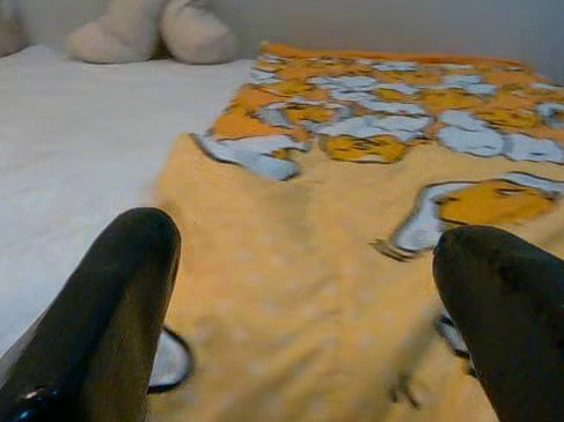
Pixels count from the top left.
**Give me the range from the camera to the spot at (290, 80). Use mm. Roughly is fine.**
Approx. 1058 mm.

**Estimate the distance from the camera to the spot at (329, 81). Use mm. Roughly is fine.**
Approx. 1060 mm.

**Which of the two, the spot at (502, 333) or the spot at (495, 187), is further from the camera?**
The spot at (495, 187).

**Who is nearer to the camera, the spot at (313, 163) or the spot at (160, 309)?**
The spot at (160, 309).

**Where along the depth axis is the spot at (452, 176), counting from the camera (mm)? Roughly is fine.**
Approx. 576 mm.

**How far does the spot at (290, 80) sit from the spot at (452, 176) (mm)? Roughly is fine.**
Approx. 575 mm.

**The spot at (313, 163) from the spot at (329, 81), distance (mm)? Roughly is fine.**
Approx. 526 mm.

